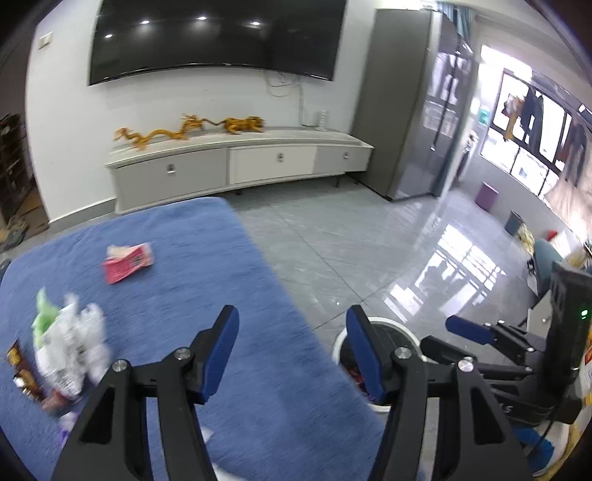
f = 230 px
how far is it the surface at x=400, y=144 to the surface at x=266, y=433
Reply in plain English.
The segment joining the surface at x=400, y=144 and the surface at x=266, y=433 has a length of 1804 millimetres.
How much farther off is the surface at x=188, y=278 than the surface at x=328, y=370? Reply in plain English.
The distance from the camera to the surface at x=188, y=278 exceeds that to the surface at x=328, y=370 by 64 millimetres.
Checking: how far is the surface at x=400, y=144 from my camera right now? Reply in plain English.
Along the camera's viewing axis, the surface at x=400, y=144 is 1440 millimetres out.
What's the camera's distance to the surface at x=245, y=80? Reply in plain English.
Relative to the camera, the surface at x=245, y=80 sits at a depth of 1072 millimetres.
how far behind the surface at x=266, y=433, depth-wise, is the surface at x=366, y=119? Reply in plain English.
The front-to-back separation from the surface at x=266, y=433 back to the surface at x=366, y=119 is 1436 millimetres.
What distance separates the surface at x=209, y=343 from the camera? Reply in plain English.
From where the picture was taken, the surface at x=209, y=343 is about 85 millimetres away.
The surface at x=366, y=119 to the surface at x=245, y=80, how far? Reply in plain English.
From the surface at x=366, y=119 to the surface at x=245, y=80 it is 1044 millimetres.
